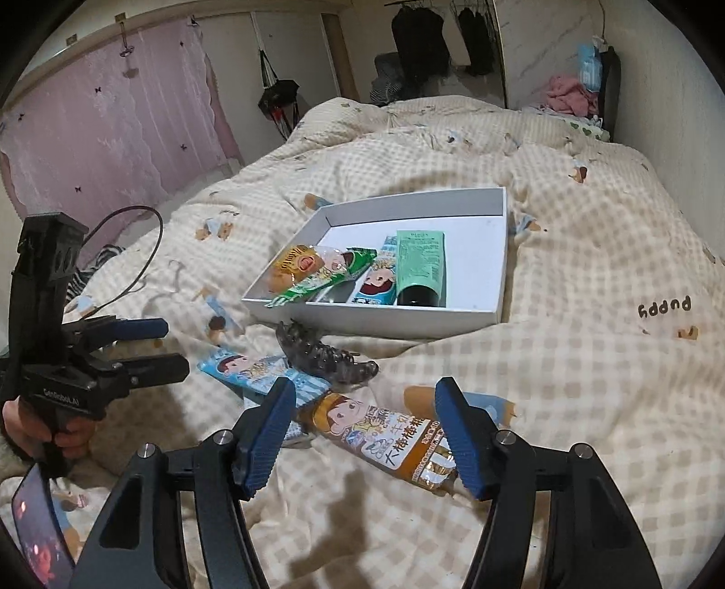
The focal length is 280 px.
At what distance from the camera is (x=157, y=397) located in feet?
0.627

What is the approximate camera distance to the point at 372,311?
210mm

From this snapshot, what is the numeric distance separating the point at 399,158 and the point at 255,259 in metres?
0.300

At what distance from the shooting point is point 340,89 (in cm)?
207.8

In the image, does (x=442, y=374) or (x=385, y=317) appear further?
(x=385, y=317)

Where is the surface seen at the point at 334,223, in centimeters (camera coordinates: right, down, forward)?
(-4.8, -13.4, 41.2)

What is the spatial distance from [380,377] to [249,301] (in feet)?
0.583

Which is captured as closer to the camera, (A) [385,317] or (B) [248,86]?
(A) [385,317]

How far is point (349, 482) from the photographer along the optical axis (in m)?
0.149

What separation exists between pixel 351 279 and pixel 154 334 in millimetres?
207

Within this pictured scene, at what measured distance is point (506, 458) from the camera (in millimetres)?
64

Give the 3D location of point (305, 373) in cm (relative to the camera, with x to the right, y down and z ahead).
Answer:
(-5.0, 5.2, 22.6)

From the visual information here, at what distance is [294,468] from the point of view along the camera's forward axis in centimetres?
16.7

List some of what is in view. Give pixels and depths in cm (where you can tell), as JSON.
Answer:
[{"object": "white box", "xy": [376, 319], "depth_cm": 21.5}, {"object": "orange snack stick packet", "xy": [385, 435], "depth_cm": 15.3}, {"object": "blue snack stick packet", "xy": [258, 371], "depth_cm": 22.4}, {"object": "phone", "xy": [40, 526]}]

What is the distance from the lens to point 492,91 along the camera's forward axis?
1.634 metres

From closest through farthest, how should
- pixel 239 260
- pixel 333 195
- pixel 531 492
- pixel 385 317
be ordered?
1. pixel 531 492
2. pixel 385 317
3. pixel 239 260
4. pixel 333 195

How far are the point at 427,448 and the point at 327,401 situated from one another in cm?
8.9

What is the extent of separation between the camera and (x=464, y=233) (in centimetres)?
29.1
